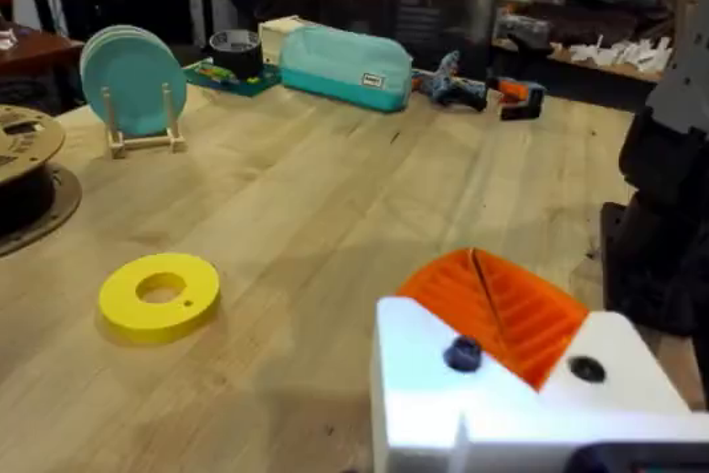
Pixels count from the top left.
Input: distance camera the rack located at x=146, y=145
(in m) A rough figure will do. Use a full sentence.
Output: The camera sees the rack located at x=146, y=145 at a depth of 0.60 metres.
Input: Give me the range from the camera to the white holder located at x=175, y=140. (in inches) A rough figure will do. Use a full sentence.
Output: Looking through the camera, the white holder located at x=175, y=140 is about 23 inches away.
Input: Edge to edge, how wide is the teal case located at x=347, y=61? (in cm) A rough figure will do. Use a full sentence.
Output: The width across the teal case located at x=347, y=61 works out to 11 centimetres.
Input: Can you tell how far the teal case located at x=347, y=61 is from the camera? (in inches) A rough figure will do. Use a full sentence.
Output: The camera sees the teal case located at x=347, y=61 at a depth of 30 inches.
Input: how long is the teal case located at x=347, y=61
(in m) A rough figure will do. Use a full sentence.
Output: The maximum extent of the teal case located at x=347, y=61 is roughly 0.22 metres.
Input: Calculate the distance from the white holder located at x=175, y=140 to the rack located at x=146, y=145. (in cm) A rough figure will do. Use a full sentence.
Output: Measured in 3D, the distance from the white holder located at x=175, y=140 to the rack located at x=146, y=145 is 4 centimetres.
